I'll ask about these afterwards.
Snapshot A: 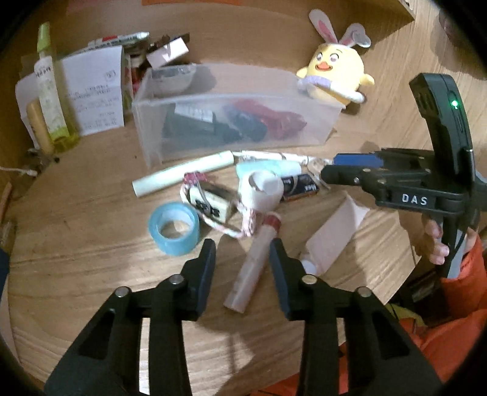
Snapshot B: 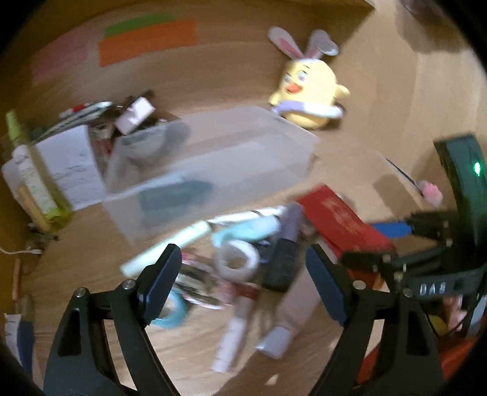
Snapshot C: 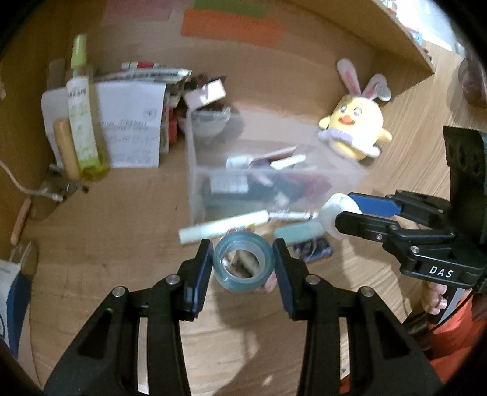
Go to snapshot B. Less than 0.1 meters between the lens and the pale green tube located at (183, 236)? no
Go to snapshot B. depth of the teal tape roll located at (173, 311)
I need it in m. 0.127 meters
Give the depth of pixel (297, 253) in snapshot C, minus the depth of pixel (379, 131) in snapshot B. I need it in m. -0.122 meters
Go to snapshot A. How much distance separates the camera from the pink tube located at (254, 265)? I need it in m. 0.122 meters
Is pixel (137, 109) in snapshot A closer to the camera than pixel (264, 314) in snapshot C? yes
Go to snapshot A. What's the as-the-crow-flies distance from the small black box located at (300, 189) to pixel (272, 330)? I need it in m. 0.136 meters
